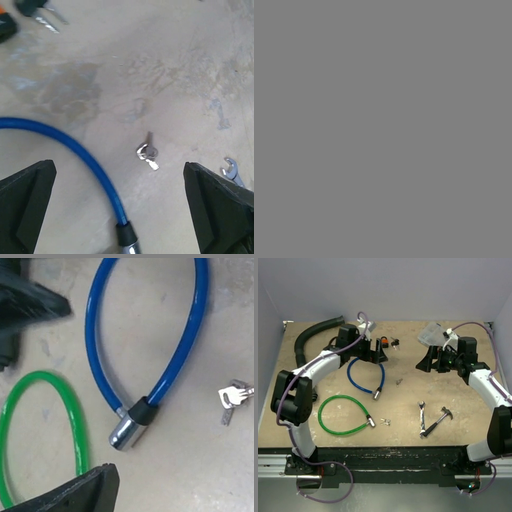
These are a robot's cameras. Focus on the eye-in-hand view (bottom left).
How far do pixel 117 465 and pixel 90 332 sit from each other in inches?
6.34

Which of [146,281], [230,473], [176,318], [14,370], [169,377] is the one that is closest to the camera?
[230,473]

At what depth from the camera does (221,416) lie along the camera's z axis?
327 mm

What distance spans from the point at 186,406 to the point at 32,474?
0.268m

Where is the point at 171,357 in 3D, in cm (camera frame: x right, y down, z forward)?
(4.6, -2.8, 38.2)

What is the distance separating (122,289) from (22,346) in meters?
0.214

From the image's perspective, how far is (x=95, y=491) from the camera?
126mm

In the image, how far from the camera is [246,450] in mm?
304

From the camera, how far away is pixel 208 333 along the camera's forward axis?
35.1 centimetres

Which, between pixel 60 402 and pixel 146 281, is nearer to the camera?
pixel 146 281

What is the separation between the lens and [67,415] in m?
0.498

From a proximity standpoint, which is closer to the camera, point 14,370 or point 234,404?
point 234,404

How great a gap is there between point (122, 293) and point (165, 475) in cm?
21.9

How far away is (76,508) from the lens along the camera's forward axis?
11.2cm

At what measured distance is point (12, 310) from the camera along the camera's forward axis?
0.248 m

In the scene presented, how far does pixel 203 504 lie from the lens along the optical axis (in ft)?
1.078

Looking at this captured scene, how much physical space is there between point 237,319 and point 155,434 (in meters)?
0.143

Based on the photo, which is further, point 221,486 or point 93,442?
point 93,442

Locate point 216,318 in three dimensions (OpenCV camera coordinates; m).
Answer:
(0.084, -0.064, 0.347)

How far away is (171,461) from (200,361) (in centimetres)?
10.2

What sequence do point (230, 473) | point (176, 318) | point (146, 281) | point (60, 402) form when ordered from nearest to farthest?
point (230, 473) < point (176, 318) < point (146, 281) < point (60, 402)

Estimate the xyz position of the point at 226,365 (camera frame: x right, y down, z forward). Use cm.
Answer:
(9.0, -1.8, 33.1)

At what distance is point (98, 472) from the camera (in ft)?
0.435
